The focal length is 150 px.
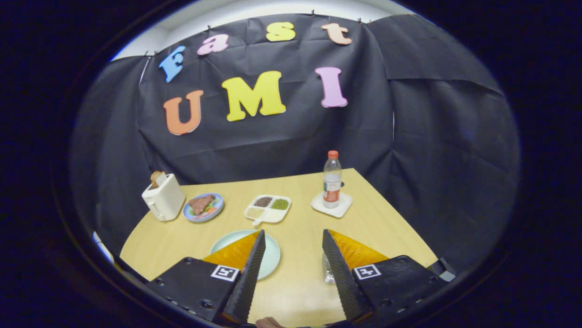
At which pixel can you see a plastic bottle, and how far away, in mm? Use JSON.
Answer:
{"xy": [331, 180], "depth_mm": 479}

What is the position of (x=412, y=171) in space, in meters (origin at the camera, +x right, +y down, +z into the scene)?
(0.771, 0.048, 0.734)

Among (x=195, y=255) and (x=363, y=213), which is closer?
(x=195, y=255)

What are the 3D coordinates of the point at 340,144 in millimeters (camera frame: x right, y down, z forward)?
(321, -143, 943)

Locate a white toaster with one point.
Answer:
[163,197]

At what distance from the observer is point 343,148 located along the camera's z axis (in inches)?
37.38

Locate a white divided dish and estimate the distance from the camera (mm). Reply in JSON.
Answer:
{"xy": [268, 209], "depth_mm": 545}

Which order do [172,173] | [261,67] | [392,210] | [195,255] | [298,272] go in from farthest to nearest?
[172,173] > [261,67] > [392,210] > [195,255] > [298,272]

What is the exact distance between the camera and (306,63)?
0.729 metres

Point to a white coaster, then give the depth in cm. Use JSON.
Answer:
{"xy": [331, 206], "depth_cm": 51.4}

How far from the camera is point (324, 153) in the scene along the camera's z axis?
958 millimetres

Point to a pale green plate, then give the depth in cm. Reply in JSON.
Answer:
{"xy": [273, 252], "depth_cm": 34.4}

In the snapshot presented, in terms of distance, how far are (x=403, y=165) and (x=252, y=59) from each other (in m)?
1.238

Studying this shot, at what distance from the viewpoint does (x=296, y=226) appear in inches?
18.09

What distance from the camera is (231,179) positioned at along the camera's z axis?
95.0 centimetres

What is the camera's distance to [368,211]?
1.535ft

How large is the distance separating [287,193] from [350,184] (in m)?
0.297

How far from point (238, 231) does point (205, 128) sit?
72.6cm

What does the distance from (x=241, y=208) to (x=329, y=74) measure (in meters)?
0.961

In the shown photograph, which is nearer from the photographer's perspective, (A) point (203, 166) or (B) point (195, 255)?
(B) point (195, 255)

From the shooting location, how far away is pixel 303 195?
640mm

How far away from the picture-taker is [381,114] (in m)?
0.818
